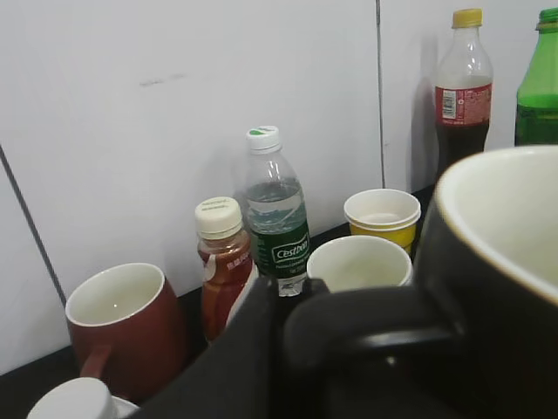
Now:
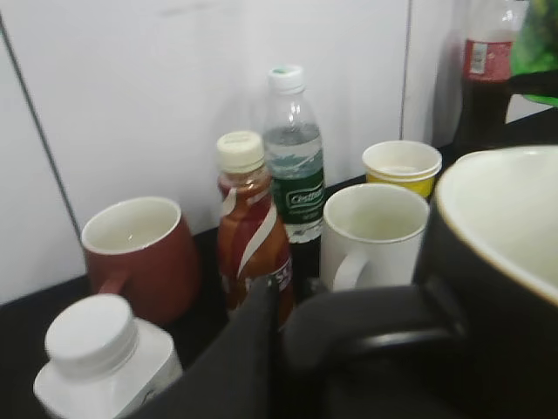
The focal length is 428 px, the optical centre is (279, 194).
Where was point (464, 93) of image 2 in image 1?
[439, 138]
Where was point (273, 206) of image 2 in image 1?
[254, 268]
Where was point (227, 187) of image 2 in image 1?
[207, 253]
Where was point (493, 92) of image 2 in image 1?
[467, 134]
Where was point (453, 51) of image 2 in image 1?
[425, 99]
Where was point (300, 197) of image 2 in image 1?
[285, 251]
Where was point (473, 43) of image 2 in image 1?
[443, 90]
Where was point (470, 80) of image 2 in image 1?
[444, 125]
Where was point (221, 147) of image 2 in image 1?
[200, 215]
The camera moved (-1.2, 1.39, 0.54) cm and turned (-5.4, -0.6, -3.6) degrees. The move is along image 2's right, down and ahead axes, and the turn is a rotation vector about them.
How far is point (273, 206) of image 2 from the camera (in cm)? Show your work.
In image 1: (254, 268)
Lens distortion: small
With the camera's turn undone = (254, 268) rotated by (5.4, 0.6, 3.6) degrees = (255, 225)
Disparity in y = 225 − 206 = 19 px
Pixels from centre = 225 − 194 = 31 px
Depth = (focal length × move down − pixels from centre × move ahead) / disparity = (428 × 1.39 − 31 × 0.54) / 19 = (594.92 − 16.74) / 19 = 578.18 / 19 = 30.4 cm
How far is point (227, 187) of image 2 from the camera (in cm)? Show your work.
In image 1: (207, 253)
Lens distortion: small
With the camera's turn undone = (207, 253) rotated by (5.4, 0.6, 3.6) degrees = (210, 208)
Disparity in y = 208 − 187 = 21 px
Pixels from centre = 208 − 194 = 14 px
Depth = (focal length × move down − pixels from centre × move ahead) / disparity = (428 × 1.39 − 14 × 0.54) / 21 = (594.92 − 7.56) / 21 = 587.36 / 21 = 28.0 cm
